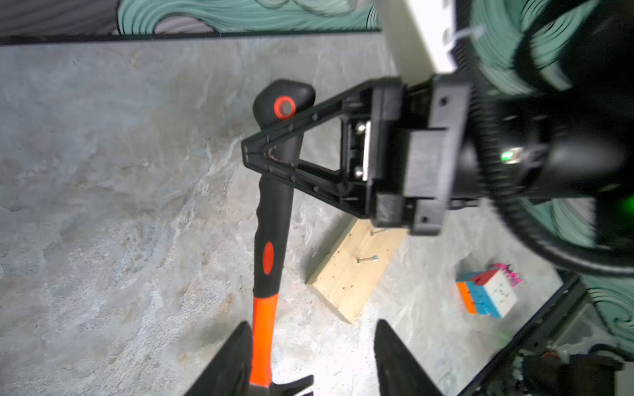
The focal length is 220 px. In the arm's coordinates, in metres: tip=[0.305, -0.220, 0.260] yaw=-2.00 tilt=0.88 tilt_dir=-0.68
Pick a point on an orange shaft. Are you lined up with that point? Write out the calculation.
Orange shaft: at (262, 329)
Where the gripper would land if it went straight down: (262, 306)
Error right in the image ≈ -0.012 m
Error up in the image ≈ -0.010 m
Image right, in the arm's axes = (cos(yaw), sin(yaw)) = (cos(-2.00), sin(-2.00)) = (-0.416, -0.909)
Image up, in the arm's axes = (-sin(yaw), cos(yaw)) = (0.909, -0.416)
Move = error right * image right + error up * image up = -0.012 * (-0.416, -0.909) + (-0.010) * (0.909, -0.416) = (-0.004, 0.015) m
New position = tip + move = (0.305, -0.220) + (-0.004, 0.015) = (0.301, -0.205) m
Distance to move = sqrt((-0.004)^2 + 0.015^2) = 0.016 m
Lined up (within 0.02 m)? 0.016 < 0.02, so yes
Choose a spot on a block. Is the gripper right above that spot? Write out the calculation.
Block: at (350, 274)
Where the gripper would land if it went straight down: (262, 306)
Error right in the image ≈ 0.118 m
Error up in the image ≈ 0.038 m
Image right, in the arm's axes = (cos(yaw), sin(yaw)) = (cos(-2.00), sin(-2.00)) = (-0.416, -0.909)
Image up, in the arm's axes = (-sin(yaw), cos(yaw)) = (0.909, -0.416)
Move = error right * image right + error up * image up = 0.118 * (-0.416, -0.909) + 0.038 * (0.909, -0.416) = (-0.015, -0.123) m
New position = tip + move = (0.305, -0.220) + (-0.015, -0.123) = (0.290, -0.343) m
Distance to move = sqrt((-0.015)^2 + (-0.123)^2) = 0.124 m
Lined up (within 0.02 m)? 0.124 >= 0.02, so no
